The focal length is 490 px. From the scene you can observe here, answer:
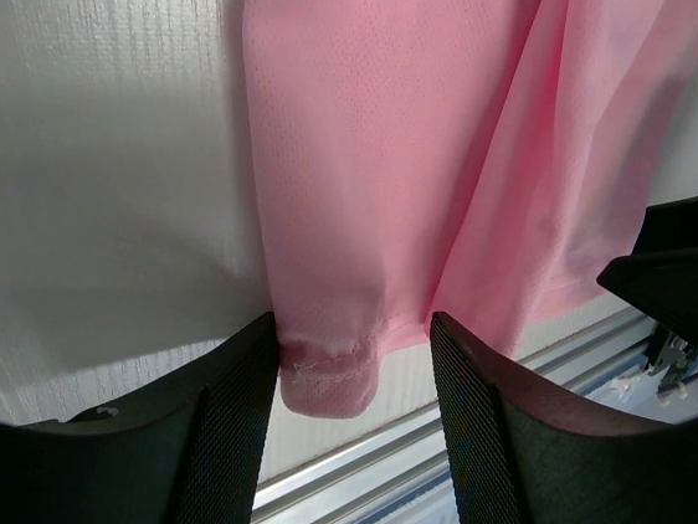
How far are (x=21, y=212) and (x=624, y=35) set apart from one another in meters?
0.173

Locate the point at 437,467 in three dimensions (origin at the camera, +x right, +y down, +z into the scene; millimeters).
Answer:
(47, 109, 257)

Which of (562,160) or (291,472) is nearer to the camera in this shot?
(562,160)

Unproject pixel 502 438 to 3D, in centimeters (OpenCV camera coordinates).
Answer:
(2.4, 2.7, 7.4)

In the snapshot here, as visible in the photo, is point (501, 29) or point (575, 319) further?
point (575, 319)

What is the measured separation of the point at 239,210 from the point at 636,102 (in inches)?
6.36

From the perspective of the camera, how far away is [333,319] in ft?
0.457

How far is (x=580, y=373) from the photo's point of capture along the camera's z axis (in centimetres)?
31.0

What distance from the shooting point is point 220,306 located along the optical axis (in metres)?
0.136

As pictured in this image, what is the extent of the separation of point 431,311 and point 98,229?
4.36 inches

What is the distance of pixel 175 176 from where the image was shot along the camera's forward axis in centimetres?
11.2

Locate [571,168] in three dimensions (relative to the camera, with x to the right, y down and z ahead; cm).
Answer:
(6.6, -2.8, 14.3)

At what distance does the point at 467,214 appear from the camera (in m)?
0.161

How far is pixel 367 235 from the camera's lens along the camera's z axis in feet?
0.460

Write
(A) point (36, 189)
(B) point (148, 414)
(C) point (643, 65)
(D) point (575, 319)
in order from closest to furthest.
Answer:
(B) point (148, 414) < (A) point (36, 189) < (C) point (643, 65) < (D) point (575, 319)

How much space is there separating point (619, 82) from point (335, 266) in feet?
0.379

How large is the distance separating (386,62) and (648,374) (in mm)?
366

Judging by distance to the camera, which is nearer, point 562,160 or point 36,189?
point 36,189

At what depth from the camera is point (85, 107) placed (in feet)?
0.316

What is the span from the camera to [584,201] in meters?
0.196

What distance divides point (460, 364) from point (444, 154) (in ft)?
0.230

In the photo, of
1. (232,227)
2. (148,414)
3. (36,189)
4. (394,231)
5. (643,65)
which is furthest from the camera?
(643,65)

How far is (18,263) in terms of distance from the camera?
0.104 m
